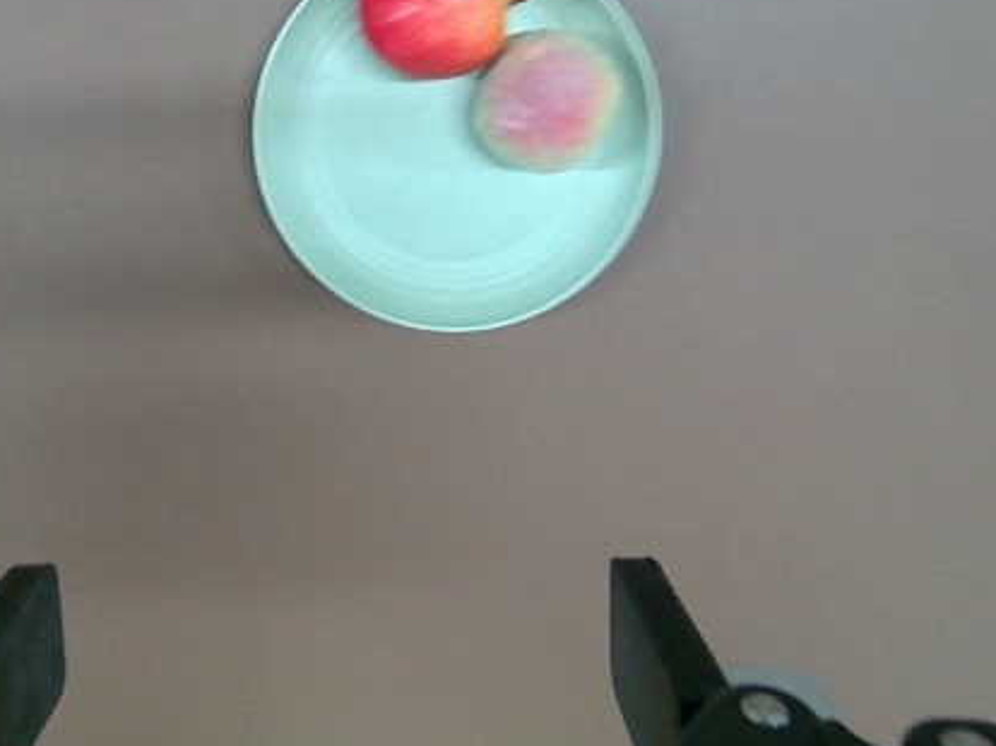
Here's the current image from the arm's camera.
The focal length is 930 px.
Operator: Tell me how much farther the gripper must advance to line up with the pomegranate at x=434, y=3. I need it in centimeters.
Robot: 30.9
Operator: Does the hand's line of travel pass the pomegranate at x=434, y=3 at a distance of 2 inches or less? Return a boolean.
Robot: False
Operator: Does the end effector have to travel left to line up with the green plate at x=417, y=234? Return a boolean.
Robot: False
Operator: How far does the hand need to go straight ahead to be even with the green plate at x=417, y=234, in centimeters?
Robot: 38.8
